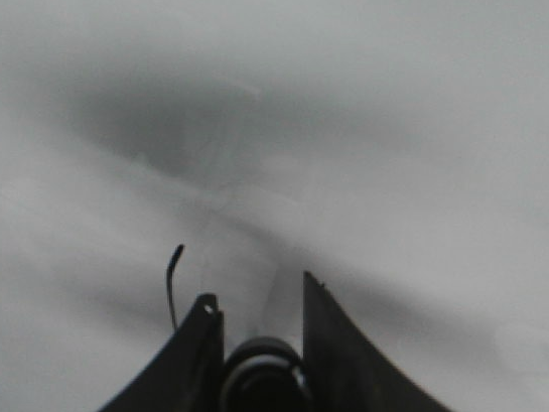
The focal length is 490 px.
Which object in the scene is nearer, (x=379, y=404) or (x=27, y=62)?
(x=379, y=404)

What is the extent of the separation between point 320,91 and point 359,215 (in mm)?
48

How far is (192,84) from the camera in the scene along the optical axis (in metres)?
0.17

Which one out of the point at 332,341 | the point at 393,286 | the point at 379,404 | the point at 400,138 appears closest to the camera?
the point at 379,404

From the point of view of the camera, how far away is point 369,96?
6.53 inches

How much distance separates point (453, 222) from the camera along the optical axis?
0.18 metres

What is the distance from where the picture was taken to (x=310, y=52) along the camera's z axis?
0.16m

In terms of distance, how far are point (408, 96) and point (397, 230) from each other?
1.95 inches

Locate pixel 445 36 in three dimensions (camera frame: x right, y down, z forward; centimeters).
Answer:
(5.2, -5.2, 15.4)

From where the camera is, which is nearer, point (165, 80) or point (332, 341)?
point (332, 341)

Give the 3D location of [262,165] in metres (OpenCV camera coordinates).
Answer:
(-0.004, -0.015, 0.180)

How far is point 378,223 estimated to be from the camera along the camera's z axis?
0.18 meters

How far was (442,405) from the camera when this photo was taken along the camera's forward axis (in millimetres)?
75

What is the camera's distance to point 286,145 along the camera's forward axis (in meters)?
0.18

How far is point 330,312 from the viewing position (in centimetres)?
10.4

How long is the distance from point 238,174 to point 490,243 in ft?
0.30

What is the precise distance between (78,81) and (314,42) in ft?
0.28

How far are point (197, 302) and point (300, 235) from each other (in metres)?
0.08

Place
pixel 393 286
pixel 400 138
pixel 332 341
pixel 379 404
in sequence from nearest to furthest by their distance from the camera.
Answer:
pixel 379 404 < pixel 332 341 < pixel 400 138 < pixel 393 286

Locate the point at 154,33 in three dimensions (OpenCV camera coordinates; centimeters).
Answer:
(-4.1, -5.9, 16.8)

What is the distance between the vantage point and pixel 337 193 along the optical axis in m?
0.18

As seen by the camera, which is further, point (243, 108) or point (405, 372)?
point (405, 372)

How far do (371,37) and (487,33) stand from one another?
0.03 metres
